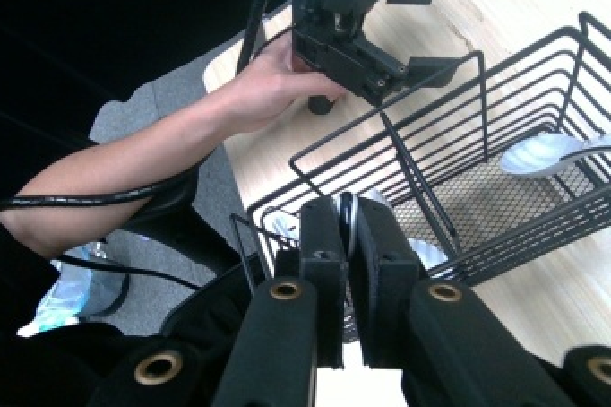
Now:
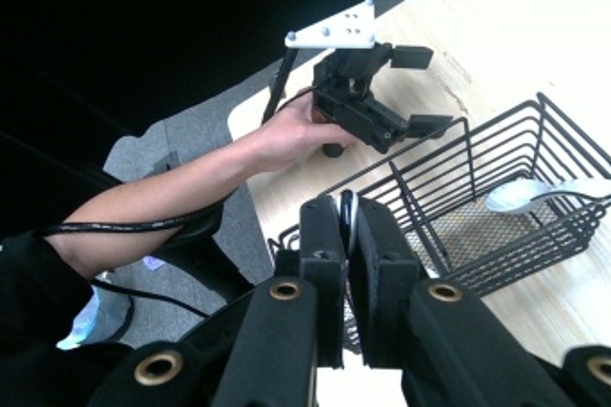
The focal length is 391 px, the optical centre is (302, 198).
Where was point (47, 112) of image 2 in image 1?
[22, 76]
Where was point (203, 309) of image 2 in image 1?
[194, 281]
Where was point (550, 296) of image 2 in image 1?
[576, 274]
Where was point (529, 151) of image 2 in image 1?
[557, 97]
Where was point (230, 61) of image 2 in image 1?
[217, 16]
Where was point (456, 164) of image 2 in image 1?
[463, 117]
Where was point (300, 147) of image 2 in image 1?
[278, 102]
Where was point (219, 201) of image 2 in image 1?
[190, 169]
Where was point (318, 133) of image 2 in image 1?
[298, 84]
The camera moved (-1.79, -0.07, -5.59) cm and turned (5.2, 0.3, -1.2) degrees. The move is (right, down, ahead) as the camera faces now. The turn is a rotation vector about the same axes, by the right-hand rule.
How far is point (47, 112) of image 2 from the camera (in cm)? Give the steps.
In image 1: (22, 76)
Lens distortion: small
With the camera's turn undone = (22, 76) rotated by (-5.2, -0.3, 1.2) degrees = (28, 108)
Parallax in x = 28 - 47 = -19 px
Pixels from centre = 28 - 302 = -274 px
Depth = (focal length * move right - pixels from centre * move ahead) / parallax = (391 * (-1.79) - (-274) * (-5.59)) / (-19) = (-699.89 - 1531.66) / (-19) = -2231.55 / (-19) = 117.5 cm
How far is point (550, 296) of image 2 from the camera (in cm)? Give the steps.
In image 1: (576, 274)
Lens distortion: small
With the camera's turn undone = (576, 274) rotated by (-5.2, -0.3, 1.2) degrees = (577, 317)
Parallax in x = 577 - 550 = 27 px
Pixels from centre = 577 - 302 = 275 px
Depth = (focal length * move right - pixels from centre * move ahead) / parallax = (391 * (-1.79) - 275 * (-5.59)) / 27 = (-699.89 - (-1537.25)) / 27 = 837.36 / 27 = 31.0 cm
